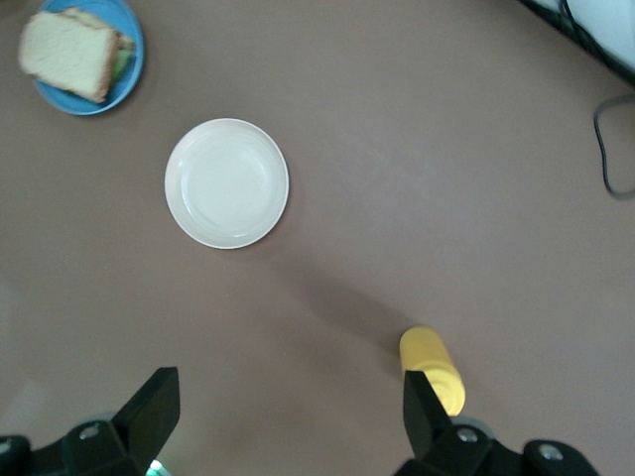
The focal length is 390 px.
1. Which side, right or left, should the arm veer to deliberately nudge the sandwich?
Left.
2. The sandwich sits toward which compass direction, east or west, if this photo was taken with the camera level and looking south?
East.
3. Would panning the wrist camera slightly left bring the yellow squeeze bottle near (432, 366) nearer the image centre?
No.
4. Suppose the yellow squeeze bottle near (432, 366) gets bumped rightward in the photo. Does that move it toward the centre?
No.
